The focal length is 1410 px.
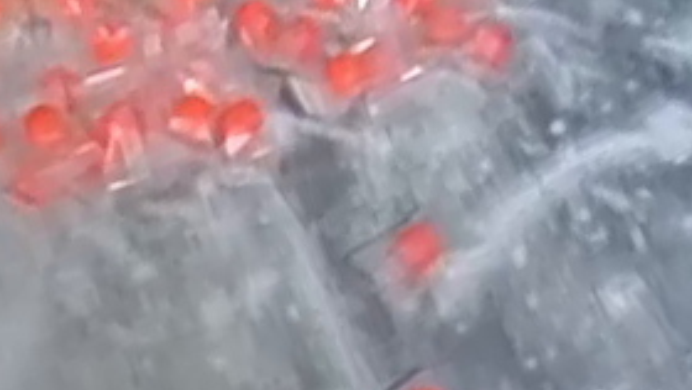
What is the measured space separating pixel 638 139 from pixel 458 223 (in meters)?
0.10

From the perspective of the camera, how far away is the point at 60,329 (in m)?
0.59

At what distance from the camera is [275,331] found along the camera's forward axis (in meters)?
0.61

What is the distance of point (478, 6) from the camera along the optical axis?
2.271 feet

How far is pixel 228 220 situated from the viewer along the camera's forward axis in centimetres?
63.2

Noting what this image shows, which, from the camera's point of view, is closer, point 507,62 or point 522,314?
point 522,314

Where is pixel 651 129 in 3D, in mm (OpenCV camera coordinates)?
(141, -30, 673)

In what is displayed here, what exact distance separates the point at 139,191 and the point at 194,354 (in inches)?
3.30

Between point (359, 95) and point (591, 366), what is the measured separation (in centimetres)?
16.8

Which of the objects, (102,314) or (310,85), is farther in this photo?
(310,85)

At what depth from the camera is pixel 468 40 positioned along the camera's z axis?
2.227 ft

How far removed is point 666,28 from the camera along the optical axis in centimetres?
70.8

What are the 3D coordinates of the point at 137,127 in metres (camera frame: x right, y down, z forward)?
(-0.094, -0.031, 0.633)

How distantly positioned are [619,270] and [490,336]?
0.07m

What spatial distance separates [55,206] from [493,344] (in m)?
0.20

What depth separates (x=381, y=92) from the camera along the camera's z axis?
0.67m

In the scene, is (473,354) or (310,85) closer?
(473,354)

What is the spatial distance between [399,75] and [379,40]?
0.73 inches

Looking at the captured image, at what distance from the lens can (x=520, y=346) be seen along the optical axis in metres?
0.61

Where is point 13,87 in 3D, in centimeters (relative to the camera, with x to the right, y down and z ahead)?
(-15.8, -5.1, 66.2)

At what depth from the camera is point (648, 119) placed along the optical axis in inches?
26.65
